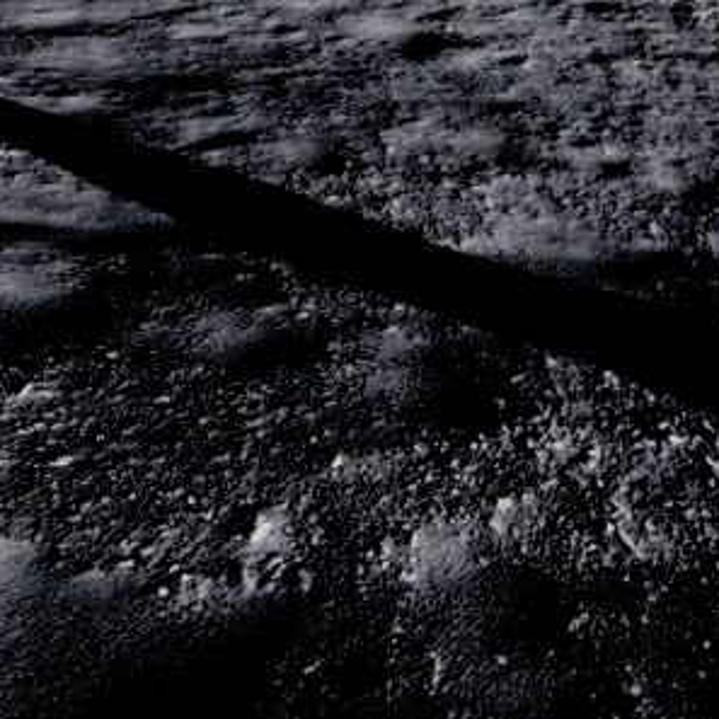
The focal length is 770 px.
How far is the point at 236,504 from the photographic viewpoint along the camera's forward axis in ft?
9.64

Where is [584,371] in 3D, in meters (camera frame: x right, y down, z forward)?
(1.32, 0.10, 4.47)

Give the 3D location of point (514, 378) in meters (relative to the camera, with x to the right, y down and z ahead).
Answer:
(0.87, 0.13, 4.27)

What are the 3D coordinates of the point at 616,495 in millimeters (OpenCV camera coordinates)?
(1170, 631, 3413)

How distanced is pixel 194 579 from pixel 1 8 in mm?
10866

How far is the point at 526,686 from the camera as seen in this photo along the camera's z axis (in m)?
2.29

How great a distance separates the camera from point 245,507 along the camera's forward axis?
293 cm

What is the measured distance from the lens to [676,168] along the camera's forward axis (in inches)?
359

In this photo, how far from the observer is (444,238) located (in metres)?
6.52

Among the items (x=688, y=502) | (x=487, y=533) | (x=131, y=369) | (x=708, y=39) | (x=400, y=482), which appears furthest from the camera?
(x=708, y=39)

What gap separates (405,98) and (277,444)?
7351 mm

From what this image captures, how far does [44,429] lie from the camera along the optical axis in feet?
10.7

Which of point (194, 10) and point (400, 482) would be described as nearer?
point (400, 482)

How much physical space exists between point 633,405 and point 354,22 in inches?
401

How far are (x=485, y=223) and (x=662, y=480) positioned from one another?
12.3 feet

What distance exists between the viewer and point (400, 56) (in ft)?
38.4

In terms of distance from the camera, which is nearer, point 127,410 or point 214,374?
point 127,410

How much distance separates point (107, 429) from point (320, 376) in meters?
1.13

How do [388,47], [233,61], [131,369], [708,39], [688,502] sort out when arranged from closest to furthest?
[688,502]
[131,369]
[233,61]
[388,47]
[708,39]

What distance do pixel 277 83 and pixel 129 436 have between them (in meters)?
7.32

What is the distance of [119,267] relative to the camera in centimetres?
512

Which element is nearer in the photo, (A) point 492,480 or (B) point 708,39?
(A) point 492,480

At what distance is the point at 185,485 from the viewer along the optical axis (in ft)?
9.91
